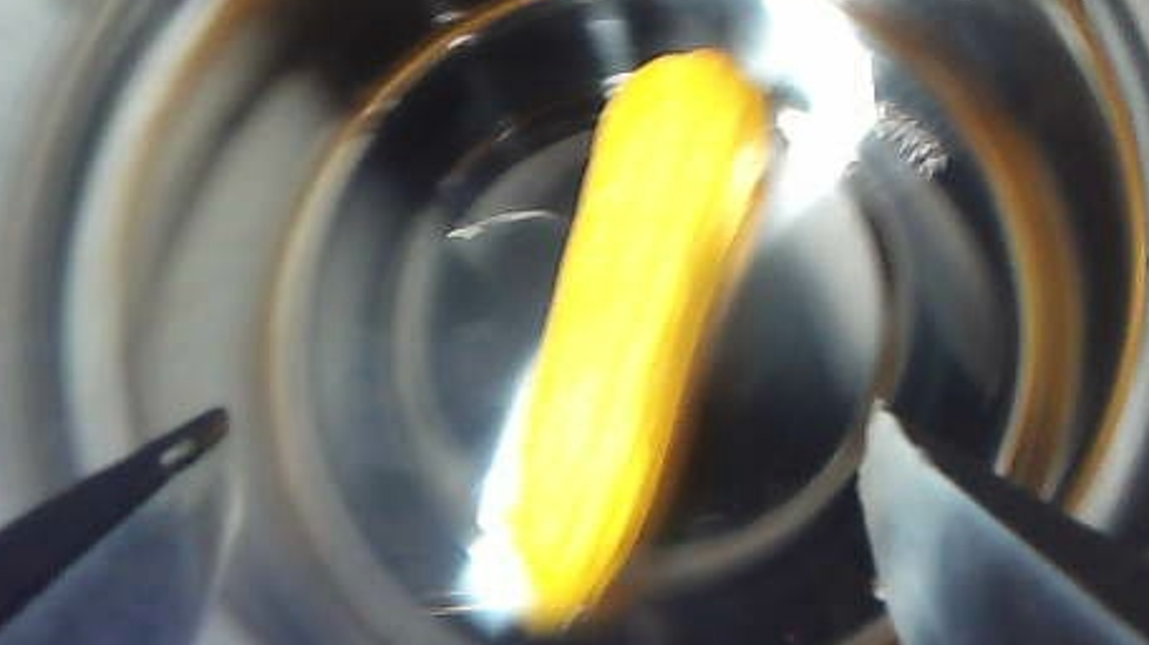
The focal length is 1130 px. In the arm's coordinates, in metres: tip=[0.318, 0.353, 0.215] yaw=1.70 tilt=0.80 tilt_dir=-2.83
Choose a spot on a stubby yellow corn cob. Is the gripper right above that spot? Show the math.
Stubby yellow corn cob: at (638, 323)
Spot straight below the gripper: (643, 558)
Error right in the picture ≈ 0.002 m
Error up in the picture ≈ 0.046 m
Picture right, in the arm's axes = (cos(yaw), sin(yaw)) = (cos(1.70), sin(1.70)) = (-0.129, 0.992)
Picture up, in the arm's axes = (-sin(yaw), cos(yaw)) = (-0.992, -0.129)
Move = error right · picture right + error up · picture up = 0.002 · (-0.129, 0.992) + 0.046 · (-0.992, -0.129) = (-0.046, -0.004) m
New position = tip + move = (0.318, 0.353) + (-0.046, -0.004) = (0.272, 0.349) m
Distance to move = √((-0.046)² + (-0.004)²) = 0.046 m
Lined up (within 0.02 m)? 0.046 ≥ 0.02, so no
